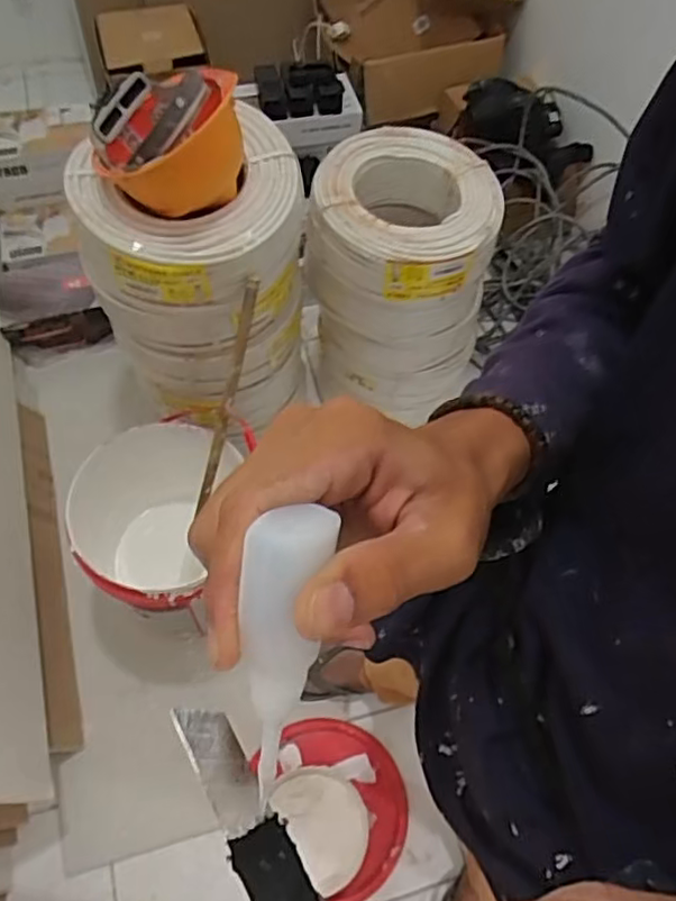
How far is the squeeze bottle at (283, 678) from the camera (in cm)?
20.3
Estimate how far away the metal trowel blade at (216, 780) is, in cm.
24.2
